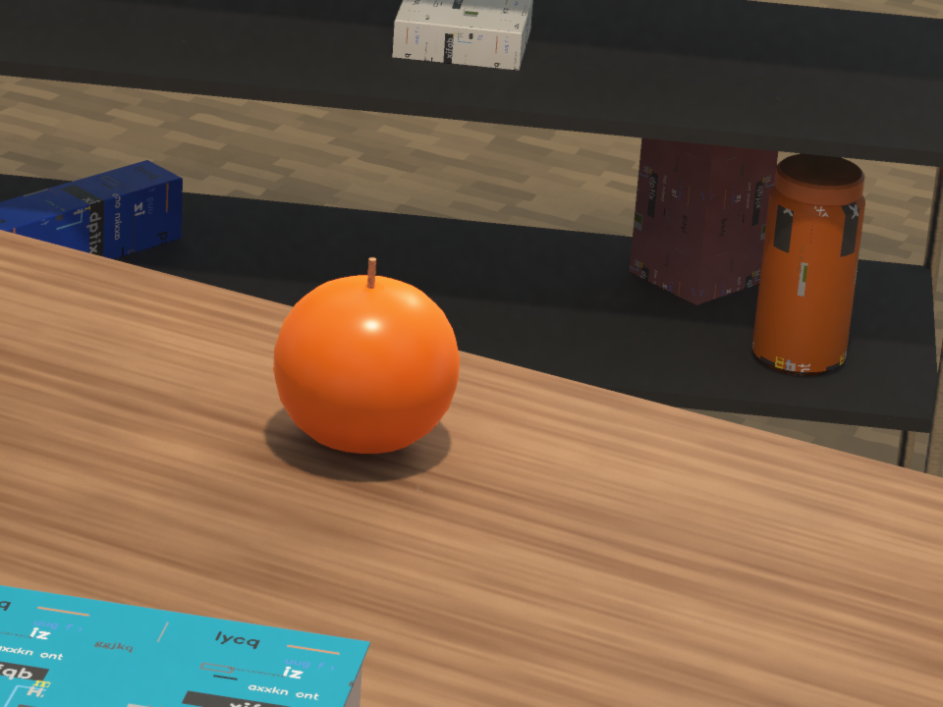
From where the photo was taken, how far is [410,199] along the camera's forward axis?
3486 mm

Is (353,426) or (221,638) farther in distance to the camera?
(353,426)

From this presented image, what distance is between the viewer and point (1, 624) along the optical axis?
3.136 feet

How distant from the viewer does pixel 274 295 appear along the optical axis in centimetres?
235.4

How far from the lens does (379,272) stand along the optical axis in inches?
94.42

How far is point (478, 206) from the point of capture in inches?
137.08

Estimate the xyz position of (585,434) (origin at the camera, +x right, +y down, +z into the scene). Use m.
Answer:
(0.039, 0.028, 1.156)

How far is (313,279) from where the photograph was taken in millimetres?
2381

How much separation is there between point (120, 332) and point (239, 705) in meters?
0.303

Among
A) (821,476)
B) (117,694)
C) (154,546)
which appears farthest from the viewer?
(821,476)

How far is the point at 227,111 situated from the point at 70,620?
107.54 inches

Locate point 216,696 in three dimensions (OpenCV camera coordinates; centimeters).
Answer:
(-7.0, 9.4, 92.9)

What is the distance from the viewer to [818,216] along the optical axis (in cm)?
223.5

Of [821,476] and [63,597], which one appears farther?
[821,476]

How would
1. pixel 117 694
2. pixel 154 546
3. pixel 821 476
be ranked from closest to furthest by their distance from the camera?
pixel 117 694
pixel 154 546
pixel 821 476

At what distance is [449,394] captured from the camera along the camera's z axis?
112.0 cm

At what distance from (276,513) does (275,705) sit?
0.173 metres

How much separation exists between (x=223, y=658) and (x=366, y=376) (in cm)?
17.4

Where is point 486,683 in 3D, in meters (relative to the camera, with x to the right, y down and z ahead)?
(0.005, 0.098, 1.009)

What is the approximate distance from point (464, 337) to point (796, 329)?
22.6 cm

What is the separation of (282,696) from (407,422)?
19.5 cm

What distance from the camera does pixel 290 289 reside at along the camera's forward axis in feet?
7.756
